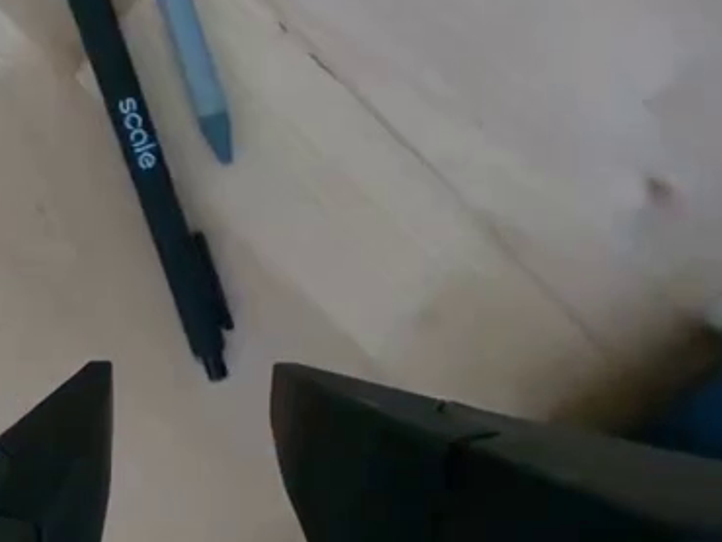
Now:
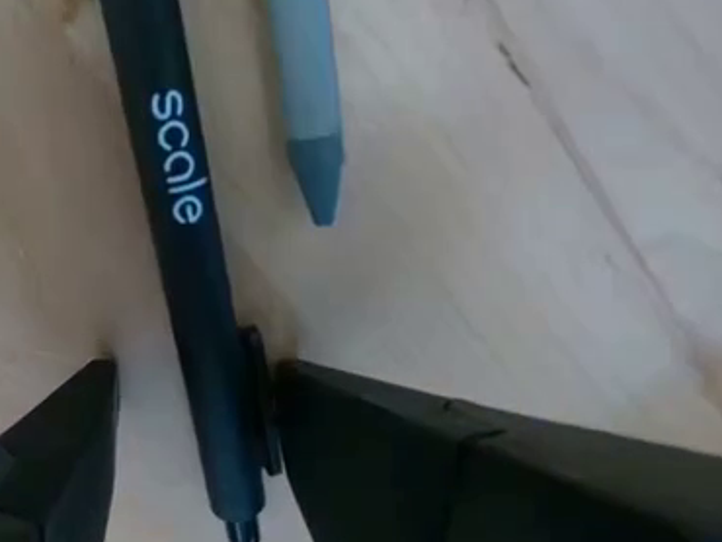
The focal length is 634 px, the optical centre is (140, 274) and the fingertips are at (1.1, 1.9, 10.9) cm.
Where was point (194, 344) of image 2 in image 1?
[159, 239]
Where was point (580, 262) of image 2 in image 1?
[398, 178]
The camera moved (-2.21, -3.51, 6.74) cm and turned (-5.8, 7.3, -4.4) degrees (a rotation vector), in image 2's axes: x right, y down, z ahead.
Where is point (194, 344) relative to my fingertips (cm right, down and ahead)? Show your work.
Same point in image 1: (159, 239)
Lens distortion: small
Without the rotation = (159, 239) rotated by (5.8, -7.3, 4.4) degrees = (83, 172)
Parallax in y = 172 − 344 = -172 px
Pixels from centre = 172 − 274 = -102 px
Depth = (focal length × move down − pixels from centre × move ahead) ÷ parallax = (634 × (-3.51) − (-102) × 6.74) ÷ (-172) = (-2225.34 − (-687.48)) ÷ (-172) = -1537.86 ÷ (-172) = 8.9 cm
Right of the camera = (x − centre x) × depth ÷ focal length = (194 − 140) × 8.9 ÷ 634 = 0.8 cm
Down from the camera = (y − centre y) × depth ÷ focal length = (344 − 274) × 8.9 ÷ 634 = 1.0 cm
Offset = (right, down, depth) − fingertips = (0.8, 1.0, 8.9) − (1.1, 1.9, 10.9) = (-0.3, -0.9, -2.0) cm
Between the fingers? maybe
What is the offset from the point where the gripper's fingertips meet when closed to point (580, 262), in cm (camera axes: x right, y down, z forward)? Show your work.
Same point in image 1: (398, 178)
Lens distortion: small
Without the rotation = (398, 178) rotated by (5.8, -7.3, 4.4) degrees = (321, 133)
Parallax in x = 321 − 580 = -259 px
Pixels from centre = 321 − 140 = 181 px
Depth = (focal length × move right − pixels from centre × move ahead) ÷ parallax = (634 × (-2.21) − 181 × 6.74) ÷ (-259) = (-1401.14 − 1219.94) ÷ (-259) = -2621.08 ÷ (-259) = 10.1 cm
Right of the camera = (x − centre x) × depth ÷ focal length = (580 − 140) × 10.1 ÷ 634 = 7.0 cm
Down from the camera = (y − centre y) × depth ÷ focal length = (262 − 274) × 10.1 ÷ 634 = -0.2 cm
Offset = (right, down, depth) − fingertips = (7.0, -0.2, 10.1) − (1.1, 1.9, 10.9) = (5.9, -2.1, -0.8) cm
Between the fingers? no
